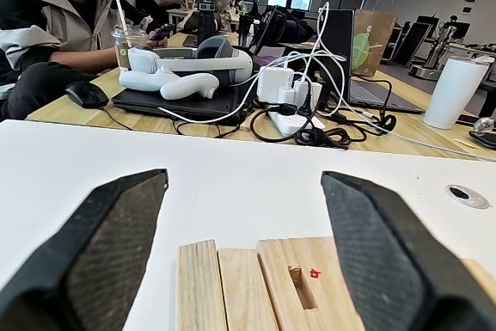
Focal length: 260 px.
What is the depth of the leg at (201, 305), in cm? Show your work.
Physical span ≈ 3.3 cm
Endpoints: (176, 305), (223, 305)
Span in pixels = 223 - 176 = 47 px
Depth = focal length × physical span / span in pixels = 260 × 3.3 / 47 = 18.3 cm
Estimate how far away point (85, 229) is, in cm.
5.8
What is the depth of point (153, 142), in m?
0.426
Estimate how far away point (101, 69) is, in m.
0.832
